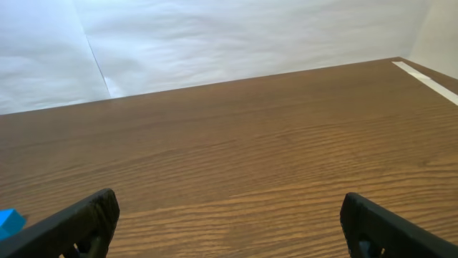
Teleop check — nudging the hand 5.1 cm forward, would it still be short of the blue cube?
A. Yes
B. No
A.
Should the TCP slide left or right to align with the blue cube?
A. left
B. right
A.
